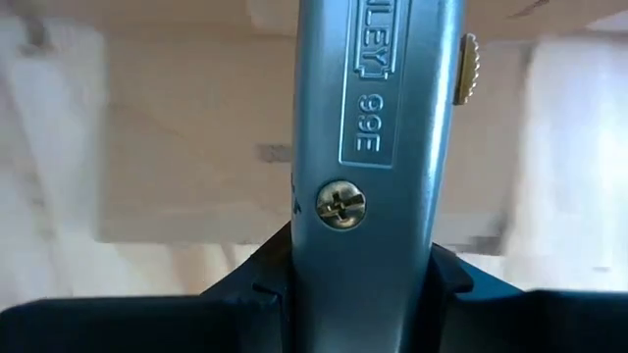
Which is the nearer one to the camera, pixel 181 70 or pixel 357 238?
pixel 357 238

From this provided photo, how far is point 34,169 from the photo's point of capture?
238 millimetres

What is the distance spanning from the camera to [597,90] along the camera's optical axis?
7.78 inches

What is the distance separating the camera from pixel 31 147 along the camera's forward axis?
23.5 centimetres

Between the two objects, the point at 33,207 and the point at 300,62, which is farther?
the point at 33,207

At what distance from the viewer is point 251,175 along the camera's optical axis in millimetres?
222

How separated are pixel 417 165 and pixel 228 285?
4.3 centimetres

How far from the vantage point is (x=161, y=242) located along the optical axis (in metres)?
0.24

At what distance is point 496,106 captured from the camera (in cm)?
20.2

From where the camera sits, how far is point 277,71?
20.6cm

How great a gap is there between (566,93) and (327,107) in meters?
0.21

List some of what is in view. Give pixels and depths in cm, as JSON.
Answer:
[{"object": "silver utility knife", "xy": [378, 147], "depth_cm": 6.1}]

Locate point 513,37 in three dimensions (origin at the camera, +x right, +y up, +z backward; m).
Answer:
(0.126, 0.088, -0.198)

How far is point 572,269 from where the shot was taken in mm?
230

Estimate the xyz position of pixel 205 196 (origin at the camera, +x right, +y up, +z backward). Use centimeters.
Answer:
(-7.9, -1.4, -23.0)

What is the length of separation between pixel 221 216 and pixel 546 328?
0.22m

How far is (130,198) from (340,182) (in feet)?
0.74
